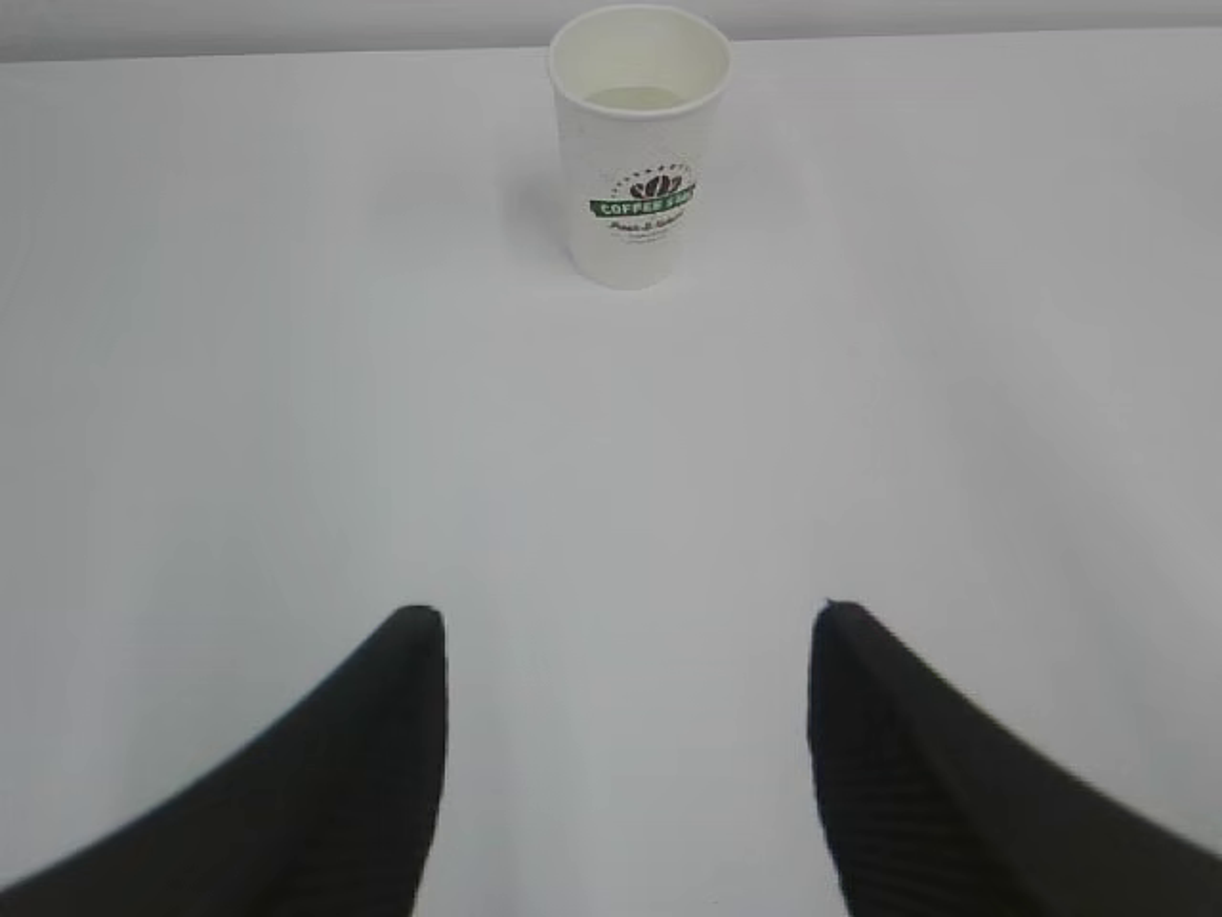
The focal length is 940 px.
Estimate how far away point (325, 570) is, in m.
0.390
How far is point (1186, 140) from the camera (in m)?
0.626
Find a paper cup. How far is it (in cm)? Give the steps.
Pixel: (640, 149)
Edge pixels: (557, 124), (701, 163)
Size in the image = √((701 − 557)² + (163 − 124)²) = 149 px
Actual size ≈ 7.1 cm
Distance from the camera = focal length × actual size ÷ size in the image = 940 × 7.1 ÷ 149 = 44.8 cm
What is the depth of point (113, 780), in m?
0.335
